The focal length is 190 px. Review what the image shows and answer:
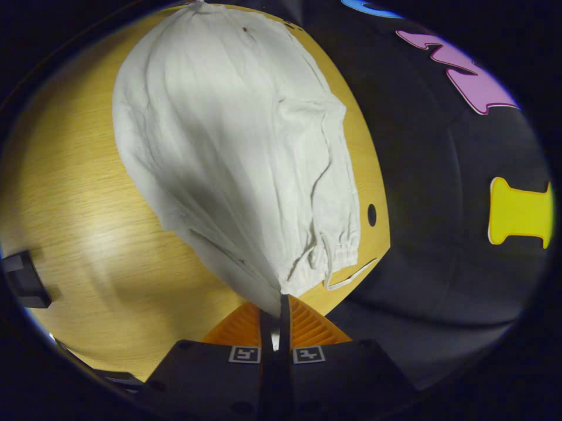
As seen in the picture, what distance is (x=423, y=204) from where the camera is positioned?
393 mm

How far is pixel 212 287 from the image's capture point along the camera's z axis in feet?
0.47

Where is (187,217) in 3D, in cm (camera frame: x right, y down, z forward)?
(-7.0, 0.5, 12.9)

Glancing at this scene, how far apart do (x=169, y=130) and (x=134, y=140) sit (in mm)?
31

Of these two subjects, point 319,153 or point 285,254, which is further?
point 319,153

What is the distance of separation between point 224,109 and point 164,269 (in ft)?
0.58

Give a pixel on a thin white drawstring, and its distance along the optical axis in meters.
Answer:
(351, 278), 0.302 meters

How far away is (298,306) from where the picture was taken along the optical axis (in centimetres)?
11.5

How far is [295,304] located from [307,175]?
0.17 m

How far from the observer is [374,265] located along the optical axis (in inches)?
15.80

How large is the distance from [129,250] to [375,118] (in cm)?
62.9

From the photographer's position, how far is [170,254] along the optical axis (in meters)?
0.12

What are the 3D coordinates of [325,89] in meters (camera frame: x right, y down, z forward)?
(0.103, -0.309, 0.328)

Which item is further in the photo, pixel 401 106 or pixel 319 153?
pixel 401 106

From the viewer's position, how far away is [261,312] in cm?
10.7

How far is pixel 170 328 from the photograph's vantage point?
108 millimetres

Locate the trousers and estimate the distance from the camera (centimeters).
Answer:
[232, 151], 16.3 centimeters

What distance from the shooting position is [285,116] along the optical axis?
0.22 m

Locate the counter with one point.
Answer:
[84,222]

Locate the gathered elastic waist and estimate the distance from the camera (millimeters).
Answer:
(340, 248), 262 millimeters

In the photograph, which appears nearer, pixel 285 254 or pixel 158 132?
pixel 158 132
